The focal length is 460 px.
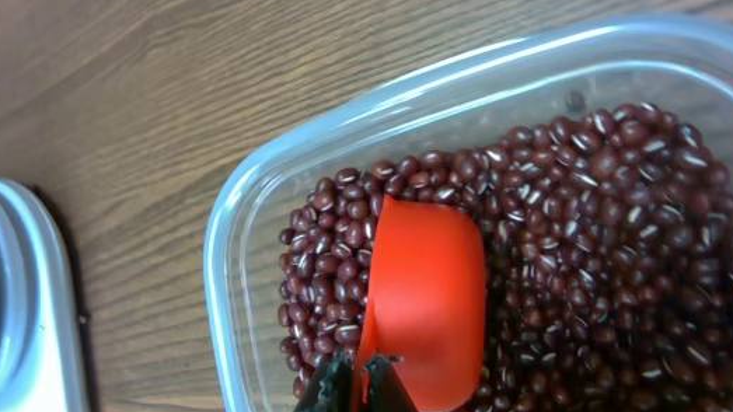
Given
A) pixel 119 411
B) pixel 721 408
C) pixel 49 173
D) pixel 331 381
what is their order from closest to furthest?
pixel 331 381 → pixel 721 408 → pixel 119 411 → pixel 49 173

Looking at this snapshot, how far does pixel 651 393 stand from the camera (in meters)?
0.122

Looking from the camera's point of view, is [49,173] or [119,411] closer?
[119,411]

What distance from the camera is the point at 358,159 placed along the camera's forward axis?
142 mm

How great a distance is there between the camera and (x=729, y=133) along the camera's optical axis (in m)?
0.144

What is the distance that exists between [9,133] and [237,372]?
0.317 meters

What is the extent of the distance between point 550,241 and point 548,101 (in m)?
0.044

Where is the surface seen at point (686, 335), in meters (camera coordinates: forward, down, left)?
(0.118, 0.034, -0.084)

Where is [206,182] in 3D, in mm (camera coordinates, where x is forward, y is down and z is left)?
(245, -12, 86)

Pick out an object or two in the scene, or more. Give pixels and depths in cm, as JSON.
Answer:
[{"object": "orange-red plastic scoop", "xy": [422, 296], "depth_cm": 11.6}]

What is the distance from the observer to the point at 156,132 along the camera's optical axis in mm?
264

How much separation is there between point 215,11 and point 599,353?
24.0cm

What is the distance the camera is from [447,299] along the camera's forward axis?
4.61 inches

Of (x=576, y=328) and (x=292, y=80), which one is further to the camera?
(x=292, y=80)

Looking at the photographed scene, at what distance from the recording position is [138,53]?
27.3 centimetres

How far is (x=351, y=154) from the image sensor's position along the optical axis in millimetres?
137

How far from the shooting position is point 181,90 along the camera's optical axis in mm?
256

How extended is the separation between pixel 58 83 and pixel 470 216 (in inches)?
12.09
